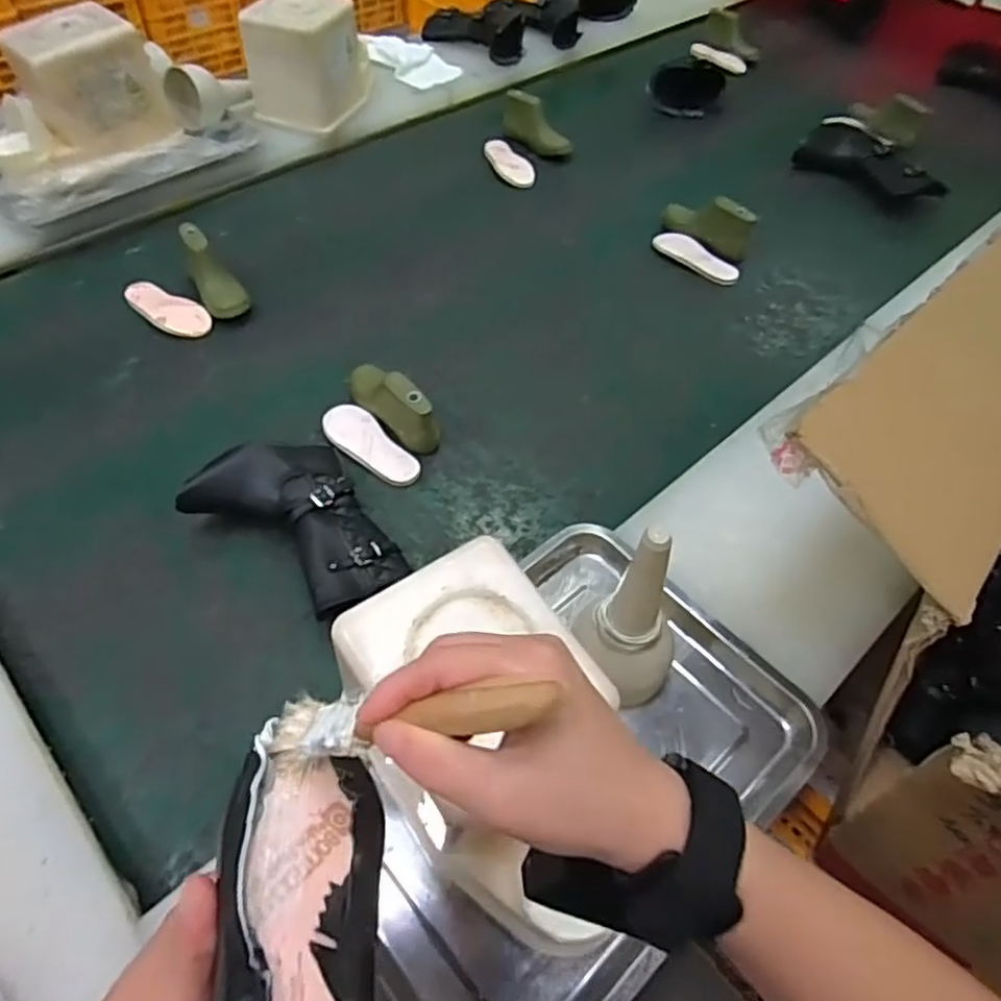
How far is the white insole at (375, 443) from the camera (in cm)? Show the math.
Edge pixels: (327, 410), (416, 481)
True span across the line of sight ≈ 13.3 cm
Span in pixels = √((416 − 327)² + (481 − 410)²) = 114 px
Focal length ≈ 690 px
Distance from the camera = focal length × true span / span in pixels = 690 × 13.3 / 114 = 80.5 cm
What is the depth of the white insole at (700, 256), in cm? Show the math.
Edge pixels: (656, 235), (738, 280)
True span across the line of sight ≈ 14.3 cm
Span in pixels = √((738 − 656)² + (280 − 235)²) = 94 px
Distance from the camera = focal length × true span / span in pixels = 690 × 14.3 / 94 = 105.0 cm
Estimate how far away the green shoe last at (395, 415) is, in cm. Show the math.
Edge pixels: (353, 370), (438, 448)
True span across the line of sight ≈ 13.4 cm
Span in pixels = √((438 − 353)² + (448 − 370)²) = 115 px
Distance from the camera = focal length × true span / span in pixels = 690 × 13.4 / 115 = 80.4 cm
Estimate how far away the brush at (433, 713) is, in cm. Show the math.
Edge pixels: (273, 731), (554, 706)
True span across the line of sight ≈ 10.6 cm
Span in pixels = √((554 − 273)² + (731 − 706)²) = 282 px
Distance from the camera = focal length × true span / span in pixels = 690 × 10.6 / 282 = 25.9 cm
